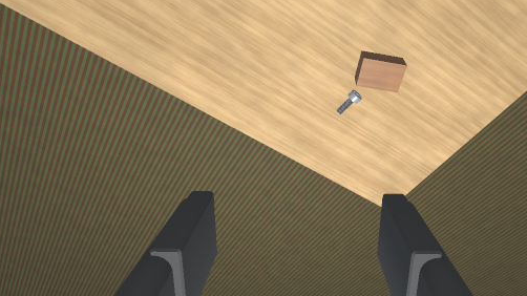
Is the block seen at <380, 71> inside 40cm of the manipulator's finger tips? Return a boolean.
true
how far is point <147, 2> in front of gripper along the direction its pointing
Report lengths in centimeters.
27.5cm
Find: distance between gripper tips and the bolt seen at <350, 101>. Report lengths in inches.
11.4in
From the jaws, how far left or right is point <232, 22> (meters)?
0.072m left
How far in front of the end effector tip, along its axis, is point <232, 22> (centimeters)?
27.6cm
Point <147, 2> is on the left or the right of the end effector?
left
